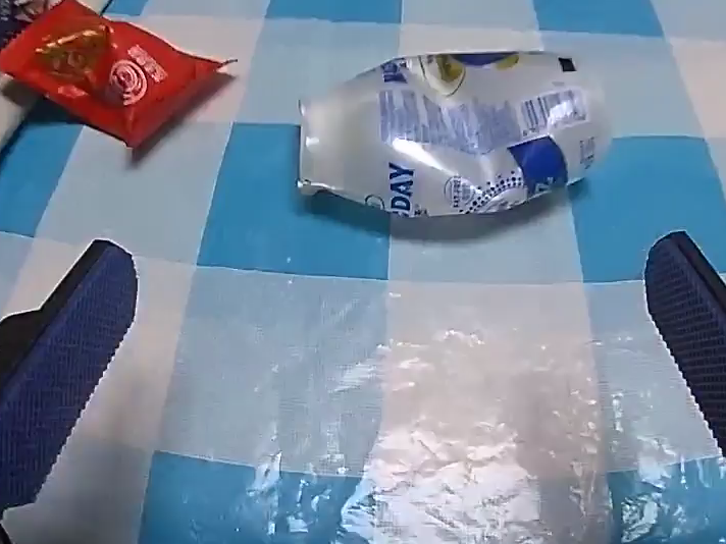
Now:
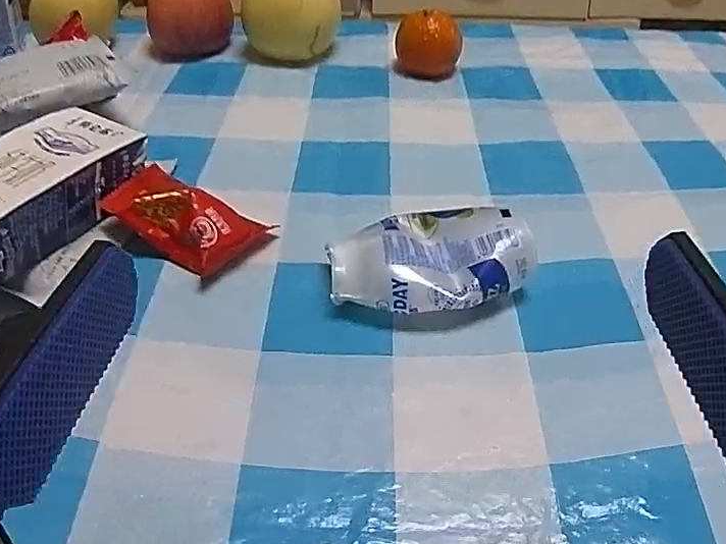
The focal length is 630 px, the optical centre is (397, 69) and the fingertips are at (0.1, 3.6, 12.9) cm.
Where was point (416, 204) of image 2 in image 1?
[435, 40]
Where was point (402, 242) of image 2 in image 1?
[409, 103]
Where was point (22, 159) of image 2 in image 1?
out of view
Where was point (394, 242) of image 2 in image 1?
[397, 103]
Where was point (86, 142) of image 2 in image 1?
out of view
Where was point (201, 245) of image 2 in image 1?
[125, 100]
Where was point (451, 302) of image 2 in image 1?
[478, 202]
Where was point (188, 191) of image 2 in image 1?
[106, 27]
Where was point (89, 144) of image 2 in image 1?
out of view
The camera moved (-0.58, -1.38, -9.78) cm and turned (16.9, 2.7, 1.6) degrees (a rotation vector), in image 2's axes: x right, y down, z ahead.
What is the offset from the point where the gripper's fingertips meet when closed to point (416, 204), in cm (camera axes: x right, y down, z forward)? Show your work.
Match in image 1: (435, 40)
Lens distortion: too large to triangulate
Estimated depth ≈ 33.9 cm
Right of the camera = (x − centre x) × depth ÷ focal length = (416 − 397) × 33.9 ÷ 630 = 1.0 cm
Down from the camera = (y − centre y) × depth ÷ focal length = (204 − 69) × 33.9 ÷ 630 = 7.3 cm
Offset = (right, down, depth) − fingertips = (1.0, 7.3, 33.9) − (0.1, 3.6, 12.9) = (0.9, 3.7, 21.0) cm
Would closing now pinch that exact spot? no
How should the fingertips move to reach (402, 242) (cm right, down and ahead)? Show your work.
Match in image 1: (409, 103)
Lens distortion: too large to triangulate
Estimated depth ≈ 27.1 cm
Right of the camera ≈ 0.2 cm
Down from the camera ≈ 7.7 cm
Offset = (right, down, depth) − fingertips = (0.2, 7.7, 27.1) − (0.1, 3.6, 12.9) = (0.1, 4.1, 14.2) cm
Would closing now pinch that exact spot? no
